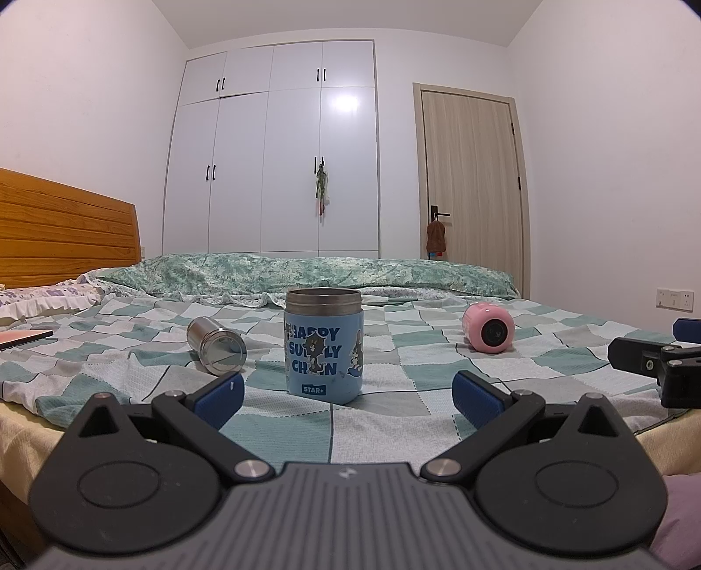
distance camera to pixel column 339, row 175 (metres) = 2.34
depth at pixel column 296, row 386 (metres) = 0.32
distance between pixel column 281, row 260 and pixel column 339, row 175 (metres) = 1.26
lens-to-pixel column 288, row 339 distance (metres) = 0.32
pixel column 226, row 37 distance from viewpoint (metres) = 2.18
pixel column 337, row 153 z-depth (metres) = 2.33
